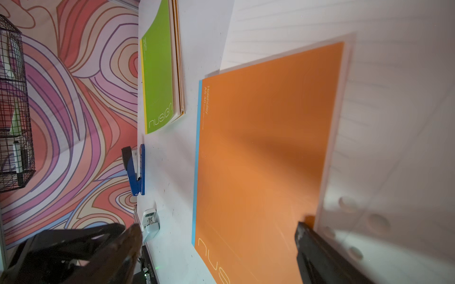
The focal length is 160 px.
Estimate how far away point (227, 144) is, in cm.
16.1
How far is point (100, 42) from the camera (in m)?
0.538
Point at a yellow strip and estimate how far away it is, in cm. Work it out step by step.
Location: (146, 125)
Opposite edges: (141, 39), (146, 133)
Span in the image = √((146 - 141)² + (133 - 39)²) = 94 px
Actual span ≈ 22.2 cm
Depth = focal length · actual span / span in the image = 160 · 22.2 / 94 = 37.8 cm
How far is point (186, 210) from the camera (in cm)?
25.7
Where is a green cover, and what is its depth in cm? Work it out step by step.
Location: (155, 40)
Opposite edges: (154, 18), (159, 128)
Span in the image = √((159 - 154)² + (128 - 18)²) = 110 px
Actual span ≈ 21.6 cm
Depth = focal length · actual span / span in the image = 160 · 21.6 / 110 = 31.4 cm
